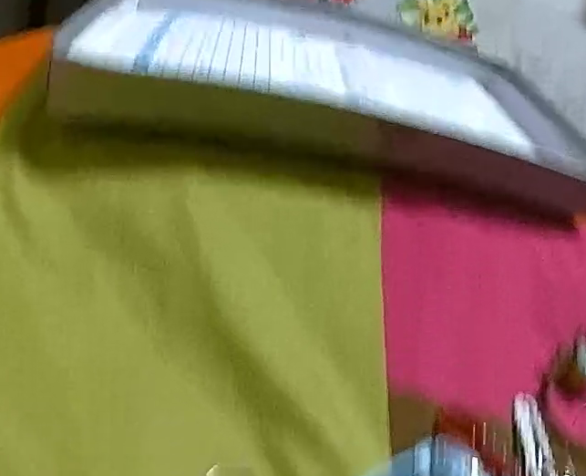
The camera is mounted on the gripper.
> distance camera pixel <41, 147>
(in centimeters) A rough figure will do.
Looks like 28cm.
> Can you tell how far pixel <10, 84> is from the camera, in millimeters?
Close to 323mm.
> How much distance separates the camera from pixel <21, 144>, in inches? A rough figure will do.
11in or so.
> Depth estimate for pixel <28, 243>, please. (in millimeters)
249mm from the camera.
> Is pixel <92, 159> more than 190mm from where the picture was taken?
Yep.
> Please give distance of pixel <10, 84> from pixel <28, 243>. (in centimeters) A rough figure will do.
Close to 14cm.
